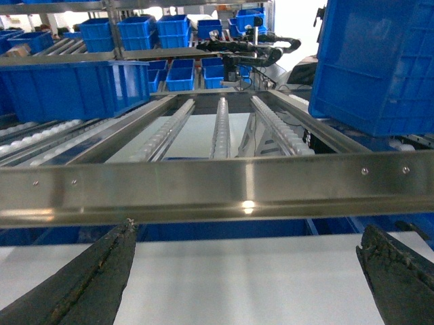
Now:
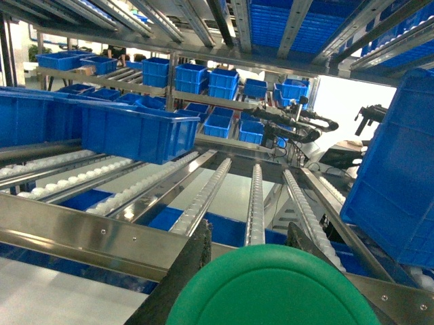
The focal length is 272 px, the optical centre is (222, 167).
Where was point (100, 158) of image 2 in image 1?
[45, 127]
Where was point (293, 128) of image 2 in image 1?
[254, 55]
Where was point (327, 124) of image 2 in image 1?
[288, 44]
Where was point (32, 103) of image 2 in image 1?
out of view
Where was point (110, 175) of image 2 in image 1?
[56, 138]
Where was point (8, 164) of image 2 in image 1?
out of view
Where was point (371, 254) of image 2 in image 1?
[347, 137]
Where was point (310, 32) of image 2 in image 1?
out of view
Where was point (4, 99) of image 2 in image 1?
out of view
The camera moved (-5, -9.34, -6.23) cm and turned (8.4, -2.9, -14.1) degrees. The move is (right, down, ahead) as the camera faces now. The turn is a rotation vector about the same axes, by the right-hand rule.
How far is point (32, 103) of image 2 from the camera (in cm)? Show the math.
In image 1: out of view, so can't triangulate
Depth by eye ≈ 81.9 cm
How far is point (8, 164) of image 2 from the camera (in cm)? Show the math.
In image 1: out of view, so can't triangulate
Depth by eye ≈ 71.7 cm
